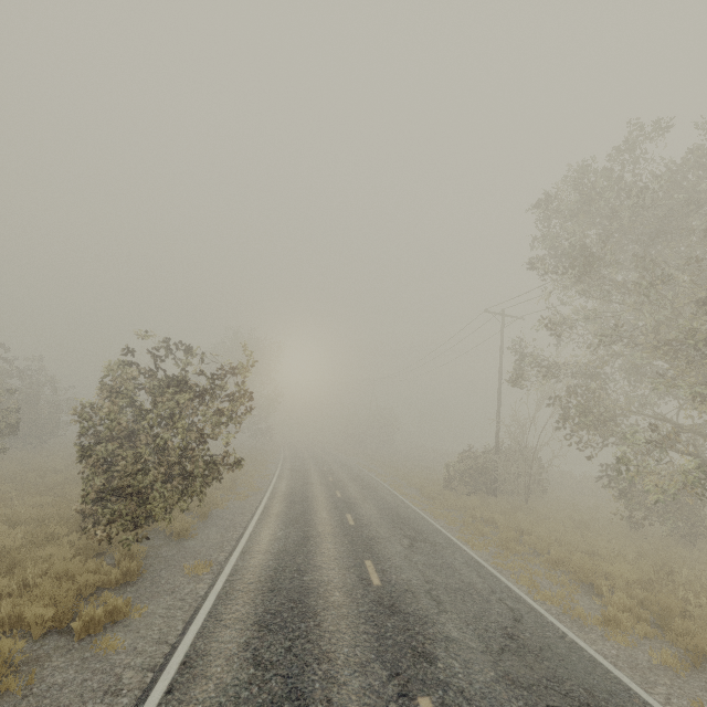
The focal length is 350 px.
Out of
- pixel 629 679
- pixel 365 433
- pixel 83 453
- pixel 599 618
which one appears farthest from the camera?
pixel 365 433

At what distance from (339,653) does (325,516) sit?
28.0ft

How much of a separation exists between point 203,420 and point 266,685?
5326 millimetres

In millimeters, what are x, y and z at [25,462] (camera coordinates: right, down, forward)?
(-20457, 6796, 22078)

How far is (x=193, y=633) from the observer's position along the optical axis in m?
6.18

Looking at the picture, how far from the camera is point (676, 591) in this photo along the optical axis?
9.09 metres

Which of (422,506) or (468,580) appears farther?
(422,506)

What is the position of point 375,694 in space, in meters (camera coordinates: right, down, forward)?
(0.30, 4.75, 4.93)

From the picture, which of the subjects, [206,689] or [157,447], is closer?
[206,689]

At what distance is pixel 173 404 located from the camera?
902cm

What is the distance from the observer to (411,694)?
497 centimetres

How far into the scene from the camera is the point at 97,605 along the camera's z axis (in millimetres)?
7098

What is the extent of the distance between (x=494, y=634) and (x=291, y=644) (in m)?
3.81

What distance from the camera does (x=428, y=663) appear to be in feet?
18.6

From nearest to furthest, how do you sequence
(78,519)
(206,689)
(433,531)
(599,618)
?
1. (206,689)
2. (599,618)
3. (78,519)
4. (433,531)

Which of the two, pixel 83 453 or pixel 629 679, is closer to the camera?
pixel 629 679

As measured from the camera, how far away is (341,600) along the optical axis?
24.6ft

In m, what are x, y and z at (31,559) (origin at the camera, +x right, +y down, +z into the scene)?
(-7.94, 5.08, 8.71)

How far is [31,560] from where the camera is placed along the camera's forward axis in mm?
8688

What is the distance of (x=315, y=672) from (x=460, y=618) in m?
3.35

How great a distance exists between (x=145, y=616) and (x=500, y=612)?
285 inches

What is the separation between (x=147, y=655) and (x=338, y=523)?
814 centimetres
